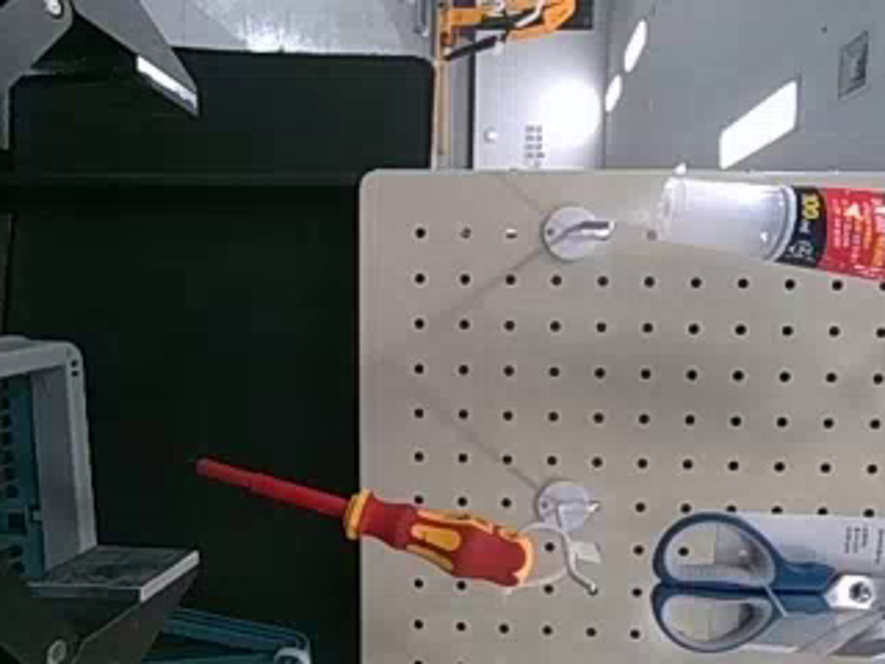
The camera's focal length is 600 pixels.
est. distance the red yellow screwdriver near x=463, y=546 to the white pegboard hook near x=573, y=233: 19.5 centimetres
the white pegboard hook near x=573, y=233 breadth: 3.3 centimetres
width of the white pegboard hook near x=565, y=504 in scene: 3.4 centimetres
